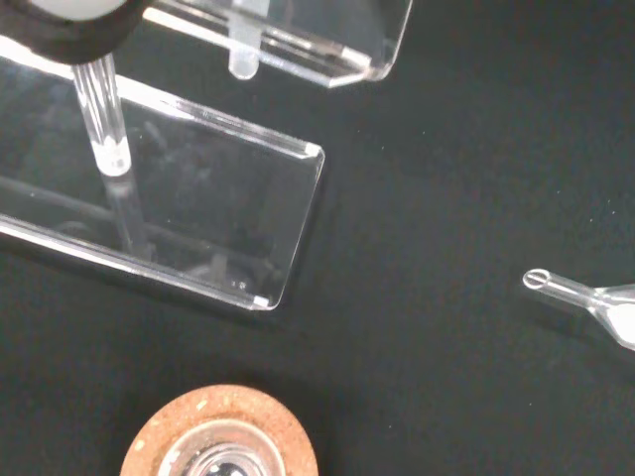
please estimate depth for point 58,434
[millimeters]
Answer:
Looks like 258 mm.
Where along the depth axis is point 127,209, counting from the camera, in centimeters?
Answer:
About 29.8 cm.
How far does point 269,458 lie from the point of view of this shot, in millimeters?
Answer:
About 247 mm from the camera.
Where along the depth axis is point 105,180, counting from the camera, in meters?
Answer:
It's roughly 0.301 m from the lens.
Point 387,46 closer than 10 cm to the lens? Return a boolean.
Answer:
False
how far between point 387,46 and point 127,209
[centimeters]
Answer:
Estimated: 19.4 cm.
